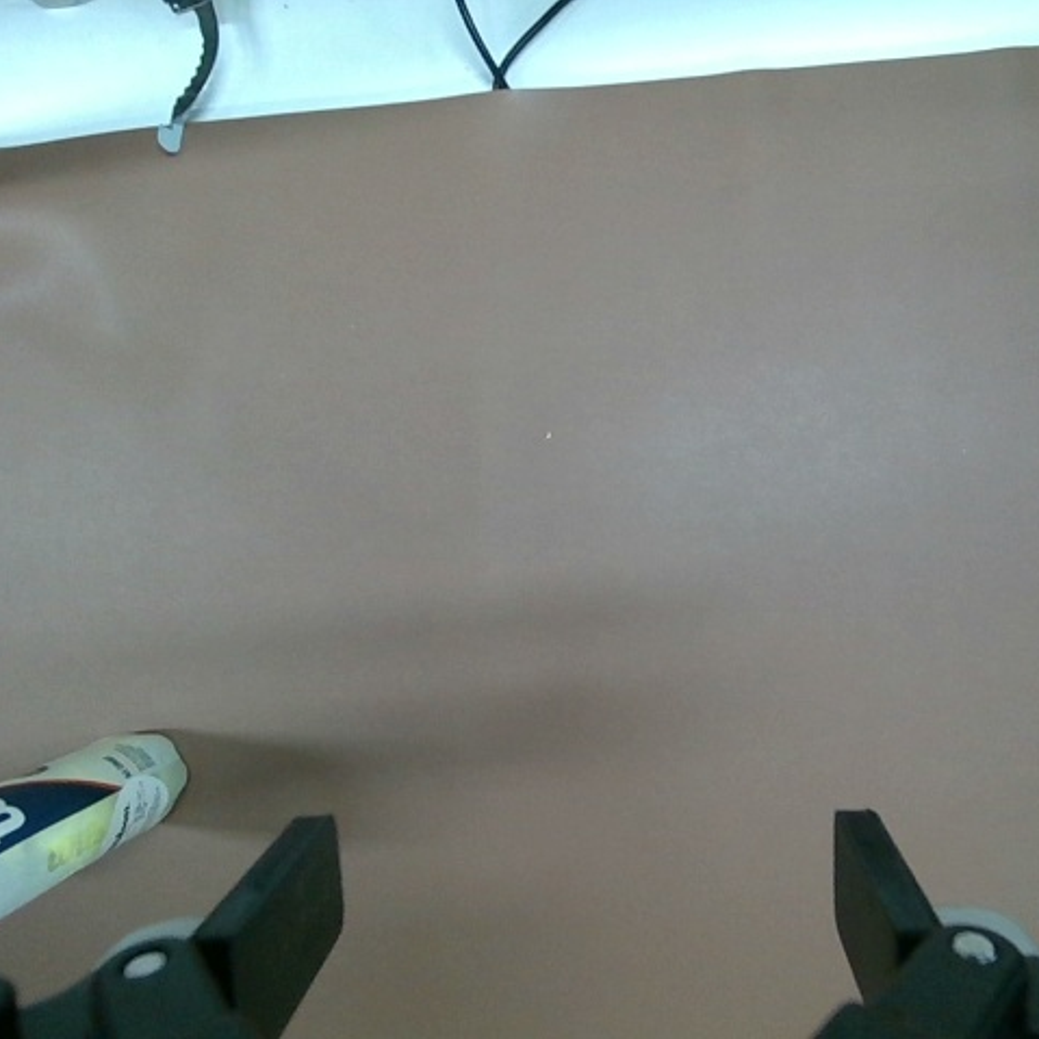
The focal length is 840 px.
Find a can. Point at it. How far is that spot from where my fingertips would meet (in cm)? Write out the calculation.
Where the fingertips would meet: at (587, 827), depth ≈ 16.4 cm
Can: at (57, 829), depth ≈ 50.4 cm
Forward = object depth - fingertip depth = 50.4 - 16.4 = 34.0 cm
Right of the fingertips ≈ -34.4 cm
Down from the fingertips ≈ 12.7 cm
Distance = √(forward² + right² + down²) = √(34.0² + (-34.4)² + 12.7²) = 50.0 cm
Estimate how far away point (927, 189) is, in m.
0.63
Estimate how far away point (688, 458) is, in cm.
63.6
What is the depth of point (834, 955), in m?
0.64
